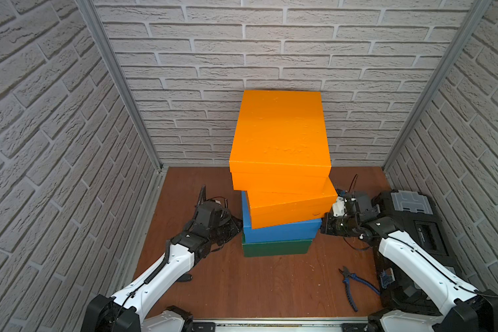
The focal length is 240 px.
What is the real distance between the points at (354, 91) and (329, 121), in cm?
16.0
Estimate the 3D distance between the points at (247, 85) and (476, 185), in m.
0.852
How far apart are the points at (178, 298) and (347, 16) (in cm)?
108.9
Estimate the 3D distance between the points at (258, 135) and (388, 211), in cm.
56.6
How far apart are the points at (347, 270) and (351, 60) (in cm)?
77.1
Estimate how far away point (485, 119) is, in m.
0.715
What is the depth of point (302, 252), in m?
0.933
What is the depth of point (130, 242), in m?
1.010
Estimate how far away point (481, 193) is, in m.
0.724
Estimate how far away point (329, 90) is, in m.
0.966
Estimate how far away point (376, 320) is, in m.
0.664
